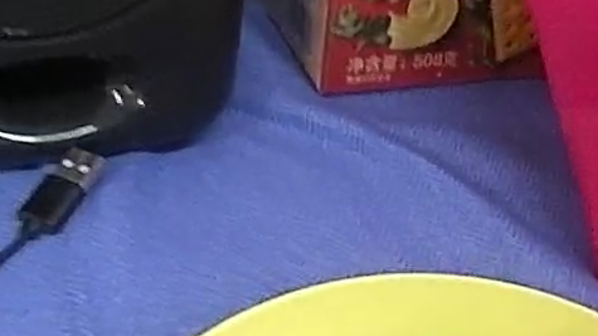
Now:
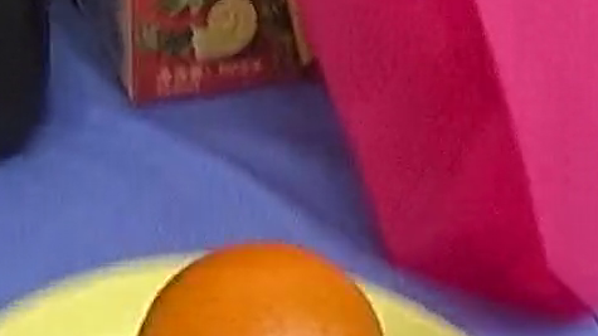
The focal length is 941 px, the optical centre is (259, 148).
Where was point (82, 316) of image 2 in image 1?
[288, 332]
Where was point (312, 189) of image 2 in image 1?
[516, 197]
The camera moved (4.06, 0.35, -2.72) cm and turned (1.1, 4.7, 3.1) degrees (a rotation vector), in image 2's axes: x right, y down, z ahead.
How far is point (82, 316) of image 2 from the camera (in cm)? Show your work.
Match in image 1: (288, 332)
Lens distortion: small
Without the rotation = (288, 332) rotated by (-1.1, -4.7, -3.1) degrees = (221, 351)
Shift in x = 221 − 82 = 139 px
Pixels from centre = 221 − 259 = -38 px
Depth = (focal length × move right − pixels from centre × move ahead) / shift = (941 × 4.06 − (-38) × (-2.72)) / 139 = (3820.46 − 103.36) / 139 = 3717.1 / 139 = 26.7 cm
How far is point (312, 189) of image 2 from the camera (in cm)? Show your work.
Match in image 1: (516, 197)
Lens distortion: too large to triangulate
Depth by eye ≈ 32.9 cm
